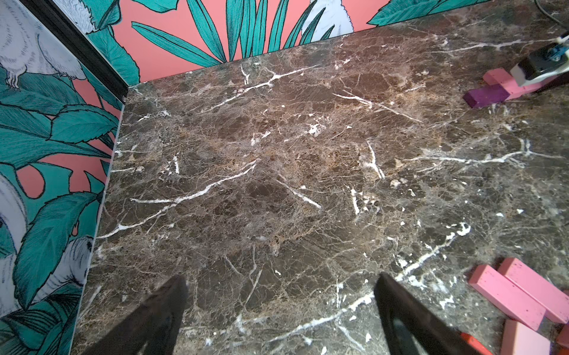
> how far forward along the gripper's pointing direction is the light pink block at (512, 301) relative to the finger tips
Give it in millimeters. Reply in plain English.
Moving straight along its axis, the tool tip reaches the level of the light pink block at (512, 301) after 77 mm.
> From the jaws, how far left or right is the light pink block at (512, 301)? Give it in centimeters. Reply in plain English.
The left/right displacement of the light pink block at (512, 301) relative to the tool tip is 26.4 cm to the right.
